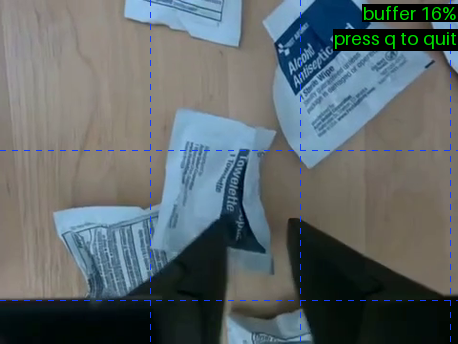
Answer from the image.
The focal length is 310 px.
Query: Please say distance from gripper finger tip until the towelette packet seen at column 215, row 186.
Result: 2.1 cm
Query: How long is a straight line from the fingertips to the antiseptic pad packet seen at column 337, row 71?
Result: 6.0 cm
